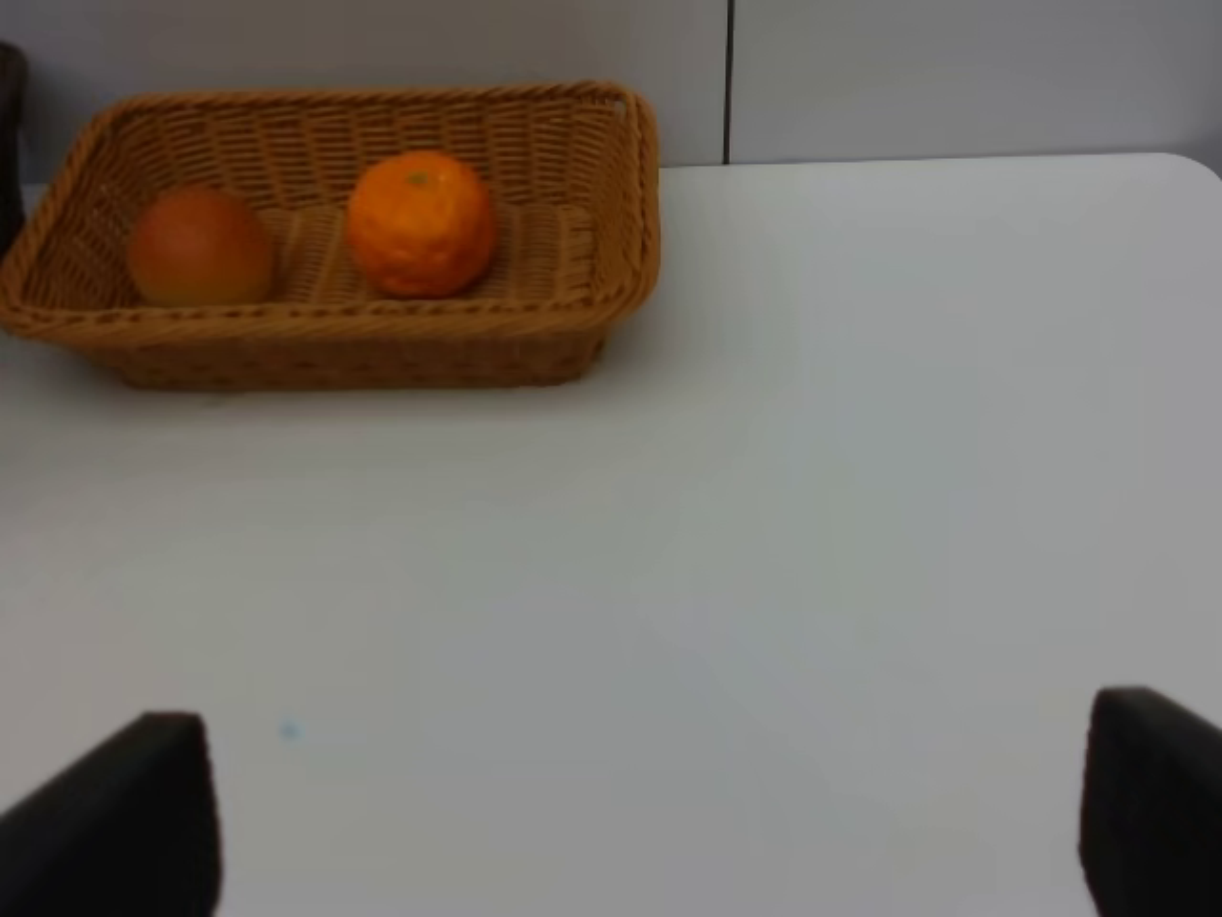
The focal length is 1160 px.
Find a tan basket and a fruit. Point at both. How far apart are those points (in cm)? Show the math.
Tan basket: pixel (566, 153), depth: about 62.8 cm
Fruit: pixel (422, 218), depth: about 55.0 cm
Difference across the image: about 8.2 cm
Depth difference = 62.8 - 55.0 = 7.8 cm
Total distance = sqrt(difference across the image^2 + depth difference^2) = sqrt(8.2^2 + 7.8^2) = 11.3 cm
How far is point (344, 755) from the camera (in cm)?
42.0
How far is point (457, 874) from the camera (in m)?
0.388
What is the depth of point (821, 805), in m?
0.400
